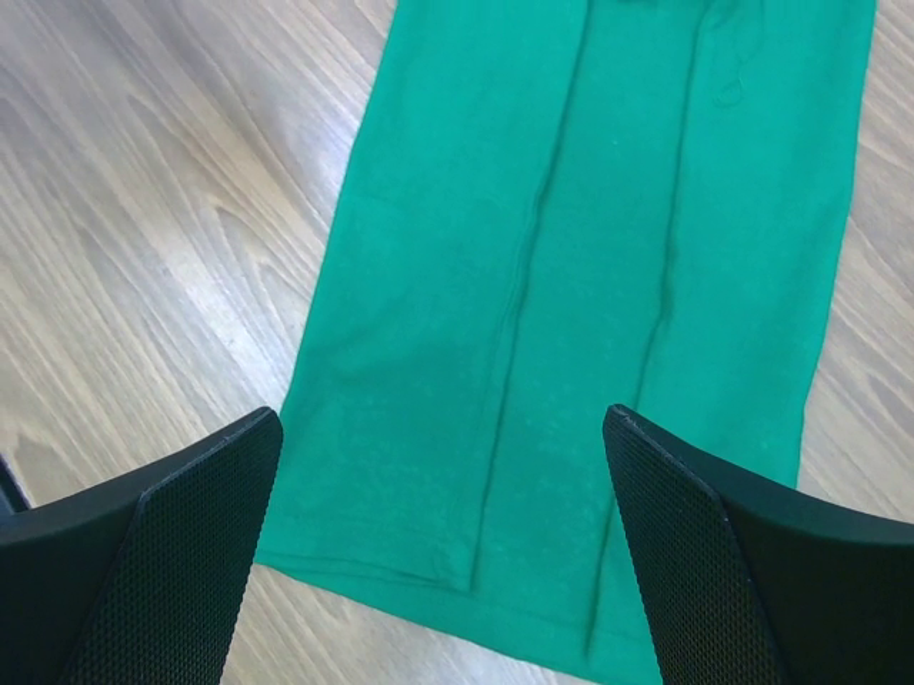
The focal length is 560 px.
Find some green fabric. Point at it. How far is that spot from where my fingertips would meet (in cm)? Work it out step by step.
Where the fingertips would meet: pixel (438, 419), depth ~ 14.9 cm
Green fabric: pixel (594, 200), depth ~ 30.3 cm
Ahead = object depth - fingertip depth = 30.3 - 14.9 = 15.4 cm
Right of the fingertips ~ 7.8 cm
Down from the fingertips ~ -9.8 cm
Distance = sqrt(ahead**2 + right**2 + down**2) = sqrt(15.4**2 + 7.8**2 + (-9.8)**2) = 19.9 cm
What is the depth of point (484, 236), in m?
0.30
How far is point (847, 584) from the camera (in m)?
0.06
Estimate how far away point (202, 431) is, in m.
0.31
